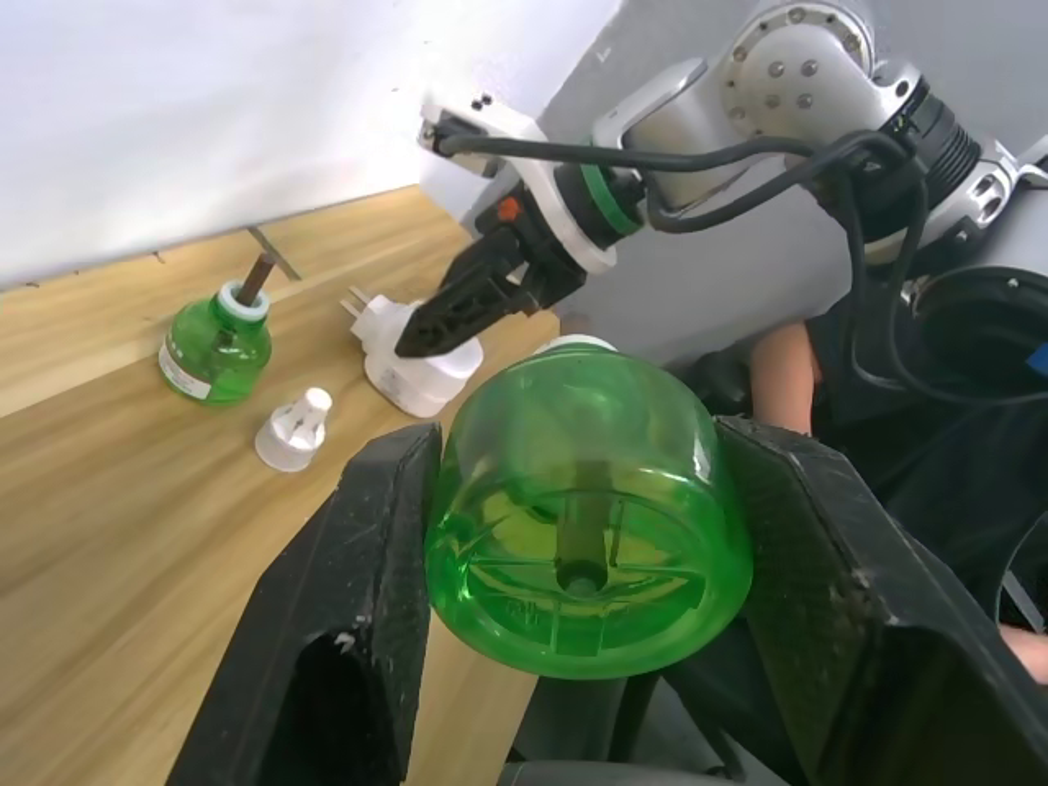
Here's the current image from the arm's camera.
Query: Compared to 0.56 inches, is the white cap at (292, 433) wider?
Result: Yes.
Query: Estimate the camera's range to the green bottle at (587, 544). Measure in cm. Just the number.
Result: 8
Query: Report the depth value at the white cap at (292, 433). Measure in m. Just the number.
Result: 0.30
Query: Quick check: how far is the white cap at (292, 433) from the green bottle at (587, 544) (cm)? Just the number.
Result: 25
